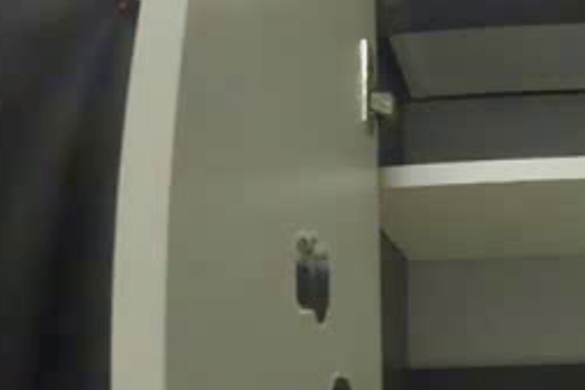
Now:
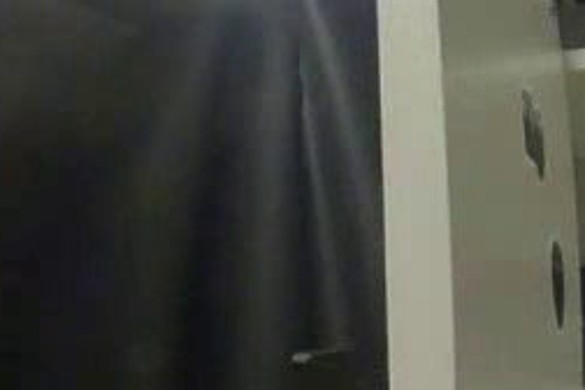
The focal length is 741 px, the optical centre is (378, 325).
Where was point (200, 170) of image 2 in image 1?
[49, 250]
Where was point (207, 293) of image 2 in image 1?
[51, 374]
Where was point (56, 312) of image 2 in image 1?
out of view
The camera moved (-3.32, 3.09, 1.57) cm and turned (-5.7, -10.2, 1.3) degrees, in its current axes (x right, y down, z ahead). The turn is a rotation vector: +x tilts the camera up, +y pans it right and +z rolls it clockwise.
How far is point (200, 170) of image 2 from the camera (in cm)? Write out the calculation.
Same point in image 1: (49, 250)
Lens distortion: too large to triangulate
Depth by eye: about 85.3 cm
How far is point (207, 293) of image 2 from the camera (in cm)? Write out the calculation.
Same point in image 1: (51, 374)
Lens distortion: too large to triangulate
Depth by eye: about 85.8 cm
